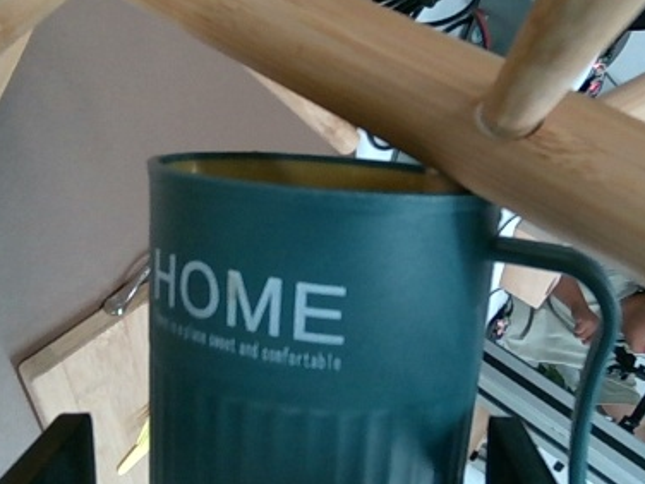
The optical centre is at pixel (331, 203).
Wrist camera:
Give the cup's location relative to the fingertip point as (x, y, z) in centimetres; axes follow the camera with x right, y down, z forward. (0.8, -4.8, -4.6)
